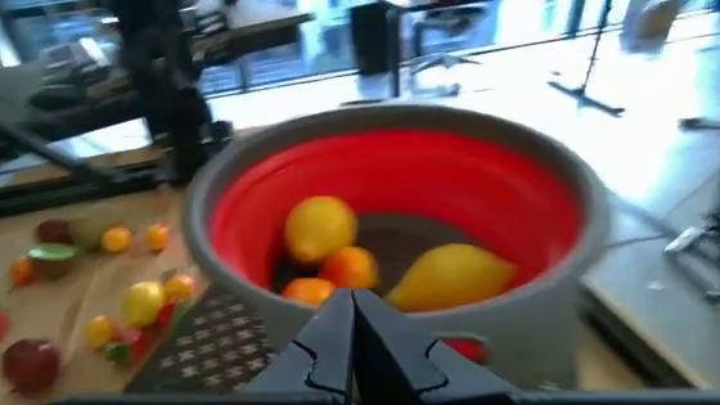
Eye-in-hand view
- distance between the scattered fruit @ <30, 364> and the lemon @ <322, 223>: 0.309 m.
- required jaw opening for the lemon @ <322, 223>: 0.046 m.
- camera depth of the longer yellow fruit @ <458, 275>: 0.202 m.
